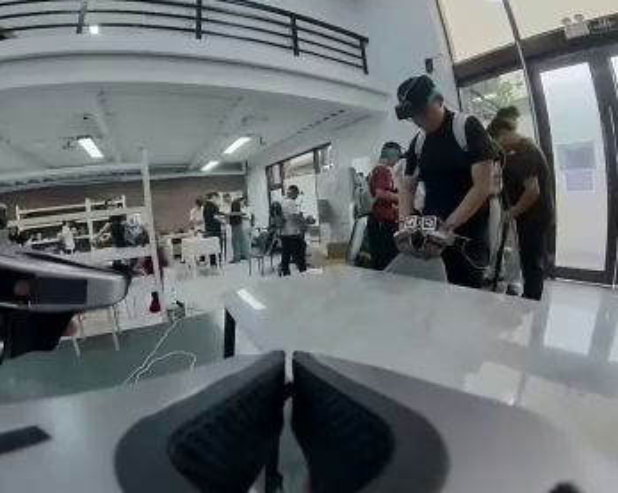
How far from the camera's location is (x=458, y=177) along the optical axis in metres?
1.129

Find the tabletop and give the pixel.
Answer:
(426, 310)

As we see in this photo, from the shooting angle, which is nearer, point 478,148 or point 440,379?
point 440,379

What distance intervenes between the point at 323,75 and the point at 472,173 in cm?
278.1

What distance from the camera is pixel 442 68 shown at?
2.968 m

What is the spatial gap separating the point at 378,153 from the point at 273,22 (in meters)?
2.517

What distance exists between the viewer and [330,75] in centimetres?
312.1

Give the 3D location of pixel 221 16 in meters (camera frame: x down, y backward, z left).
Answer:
(-2.869, -2.569, 1.059)

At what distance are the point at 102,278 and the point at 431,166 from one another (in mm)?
1342

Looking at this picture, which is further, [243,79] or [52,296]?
[243,79]

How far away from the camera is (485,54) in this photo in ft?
8.562

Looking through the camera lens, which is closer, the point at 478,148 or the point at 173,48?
the point at 478,148

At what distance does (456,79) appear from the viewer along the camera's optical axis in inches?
118.49

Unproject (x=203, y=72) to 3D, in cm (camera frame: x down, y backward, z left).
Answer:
(-182.1, -234.3, 108.6)

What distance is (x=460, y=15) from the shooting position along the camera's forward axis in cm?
271.1

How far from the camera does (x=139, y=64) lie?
6.544 ft

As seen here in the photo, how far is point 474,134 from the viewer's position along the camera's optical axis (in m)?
1.042

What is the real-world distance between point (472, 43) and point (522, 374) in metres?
4.115
